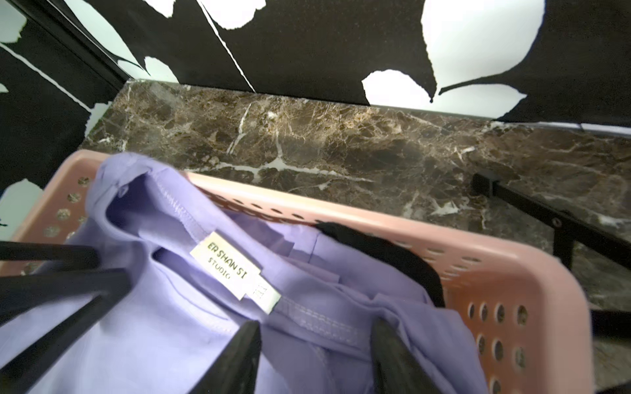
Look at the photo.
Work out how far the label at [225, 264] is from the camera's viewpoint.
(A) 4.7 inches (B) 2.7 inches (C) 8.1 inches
(A) 4.7 inches
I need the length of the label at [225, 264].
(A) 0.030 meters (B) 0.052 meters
(B) 0.052 meters
